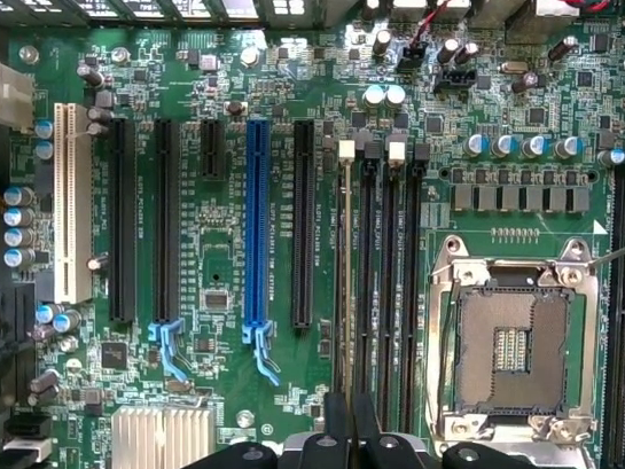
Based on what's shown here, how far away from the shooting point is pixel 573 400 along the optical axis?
8.09 inches

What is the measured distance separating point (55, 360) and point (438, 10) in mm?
227

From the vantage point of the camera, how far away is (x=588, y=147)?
20.2 centimetres

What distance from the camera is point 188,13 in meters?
0.19

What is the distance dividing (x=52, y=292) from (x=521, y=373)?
0.22 m

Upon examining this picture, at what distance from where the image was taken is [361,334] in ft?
0.68

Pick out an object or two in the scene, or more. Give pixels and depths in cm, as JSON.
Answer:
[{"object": "finned silver heatsink", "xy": [164, 438], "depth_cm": 20.4}, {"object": "socket", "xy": [509, 345], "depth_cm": 20.5}, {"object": "ram", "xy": [345, 279], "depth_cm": 20.4}]

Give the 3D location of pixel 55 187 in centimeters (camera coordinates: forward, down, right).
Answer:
(19.3, -2.0, -11.0)

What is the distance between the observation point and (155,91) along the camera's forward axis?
0.20m

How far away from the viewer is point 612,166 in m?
0.20

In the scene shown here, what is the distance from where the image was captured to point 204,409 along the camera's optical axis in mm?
208

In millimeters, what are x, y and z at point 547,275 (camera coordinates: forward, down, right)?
(203, 19, 107)

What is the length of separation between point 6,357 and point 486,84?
0.22m

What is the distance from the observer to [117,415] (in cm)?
20.5

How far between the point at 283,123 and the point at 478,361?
141mm
